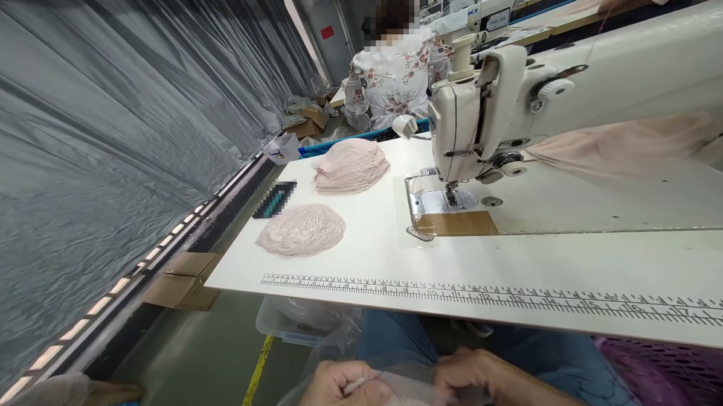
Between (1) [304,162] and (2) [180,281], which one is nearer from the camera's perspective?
(1) [304,162]

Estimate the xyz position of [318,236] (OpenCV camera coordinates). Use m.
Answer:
(-0.075, 0.077, 0.316)

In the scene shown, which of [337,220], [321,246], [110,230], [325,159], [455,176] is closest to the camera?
[455,176]

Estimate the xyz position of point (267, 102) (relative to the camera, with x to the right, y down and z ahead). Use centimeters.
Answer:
(-134.2, -191.8, 248.6)

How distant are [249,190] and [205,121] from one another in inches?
39.47

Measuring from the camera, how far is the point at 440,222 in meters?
0.319

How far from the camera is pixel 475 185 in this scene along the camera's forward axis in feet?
1.175

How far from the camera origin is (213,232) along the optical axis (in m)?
1.561

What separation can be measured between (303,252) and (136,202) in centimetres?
174.3

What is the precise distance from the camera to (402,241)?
0.302 metres

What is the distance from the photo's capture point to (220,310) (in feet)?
4.449

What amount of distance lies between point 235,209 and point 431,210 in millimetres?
2145

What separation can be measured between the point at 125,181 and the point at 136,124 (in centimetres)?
56.6

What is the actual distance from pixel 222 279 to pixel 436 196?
44.1 centimetres

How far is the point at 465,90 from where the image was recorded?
172 mm

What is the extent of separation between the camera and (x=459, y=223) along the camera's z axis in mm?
309

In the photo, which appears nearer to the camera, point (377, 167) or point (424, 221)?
point (424, 221)

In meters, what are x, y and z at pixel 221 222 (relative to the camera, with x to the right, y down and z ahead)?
(-1.395, 0.260, 1.681)

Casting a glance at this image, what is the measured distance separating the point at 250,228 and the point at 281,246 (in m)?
0.151

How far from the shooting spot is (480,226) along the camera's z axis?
0.981 ft

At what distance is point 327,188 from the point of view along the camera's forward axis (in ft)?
1.448

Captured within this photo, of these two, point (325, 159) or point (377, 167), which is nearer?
point (377, 167)

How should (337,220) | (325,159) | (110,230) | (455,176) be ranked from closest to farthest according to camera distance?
1. (455,176)
2. (337,220)
3. (325,159)
4. (110,230)
